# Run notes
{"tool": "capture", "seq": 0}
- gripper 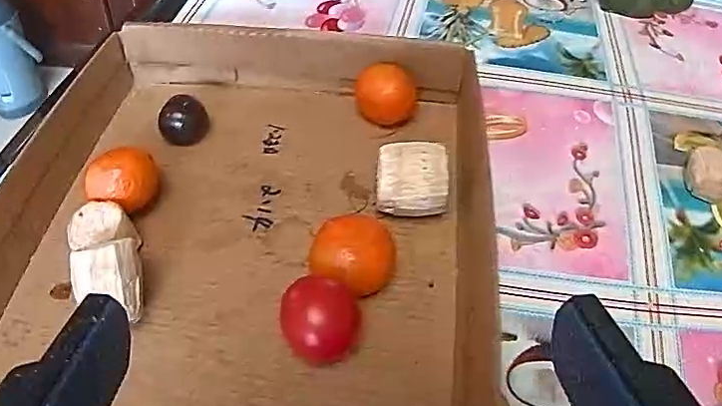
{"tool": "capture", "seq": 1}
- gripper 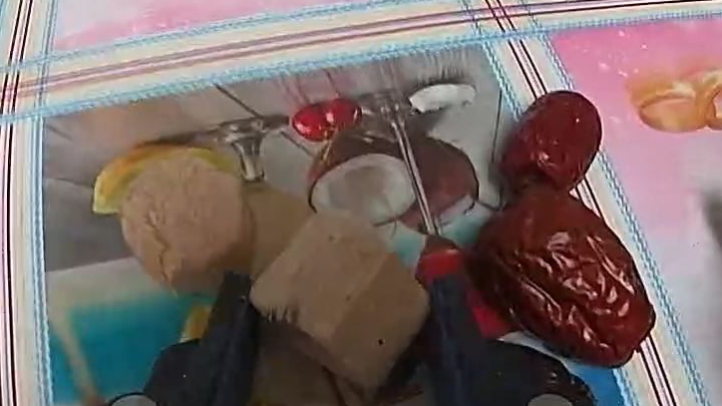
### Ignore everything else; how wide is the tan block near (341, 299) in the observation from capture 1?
2.9 centimeters

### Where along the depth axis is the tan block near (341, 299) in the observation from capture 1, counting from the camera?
10.2 centimeters

